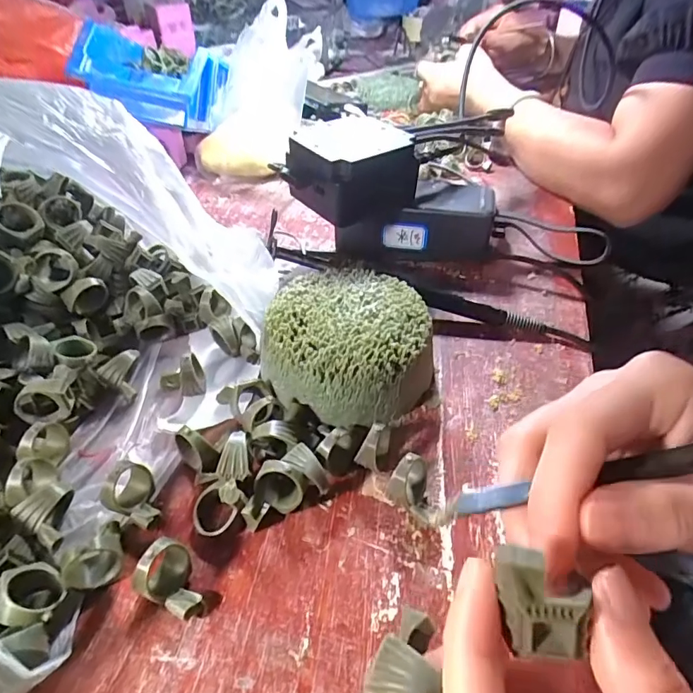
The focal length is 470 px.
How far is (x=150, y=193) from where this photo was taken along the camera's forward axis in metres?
0.254

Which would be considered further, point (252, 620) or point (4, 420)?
point (4, 420)

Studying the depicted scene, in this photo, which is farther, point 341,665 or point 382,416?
point 382,416

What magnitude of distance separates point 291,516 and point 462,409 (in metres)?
0.121

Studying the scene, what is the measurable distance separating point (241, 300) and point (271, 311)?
0.021 meters

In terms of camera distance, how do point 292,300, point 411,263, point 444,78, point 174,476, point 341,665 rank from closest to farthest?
point 341,665
point 174,476
point 292,300
point 411,263
point 444,78

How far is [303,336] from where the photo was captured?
10.73 inches

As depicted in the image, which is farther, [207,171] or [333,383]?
[207,171]

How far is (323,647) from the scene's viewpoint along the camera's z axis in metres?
0.199

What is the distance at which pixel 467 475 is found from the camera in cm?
25.8

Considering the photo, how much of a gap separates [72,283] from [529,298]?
32.9 centimetres

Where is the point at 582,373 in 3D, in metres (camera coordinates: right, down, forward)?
(0.156, 0.018, 0.314)

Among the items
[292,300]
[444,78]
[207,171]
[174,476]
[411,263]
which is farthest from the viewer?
[444,78]

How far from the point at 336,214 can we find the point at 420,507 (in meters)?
0.214

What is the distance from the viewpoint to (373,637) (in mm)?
202

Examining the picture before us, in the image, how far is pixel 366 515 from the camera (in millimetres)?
242

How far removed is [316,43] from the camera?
1.655ft

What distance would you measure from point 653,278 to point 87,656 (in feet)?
2.269

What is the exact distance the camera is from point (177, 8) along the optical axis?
0.741 meters

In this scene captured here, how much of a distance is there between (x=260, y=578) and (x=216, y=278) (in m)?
0.166

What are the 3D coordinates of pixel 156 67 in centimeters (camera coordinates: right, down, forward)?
(-21.0, -30.8, 52.4)

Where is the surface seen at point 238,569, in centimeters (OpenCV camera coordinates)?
(-5.0, 10.5, 22.3)

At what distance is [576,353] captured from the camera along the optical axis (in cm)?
32.5
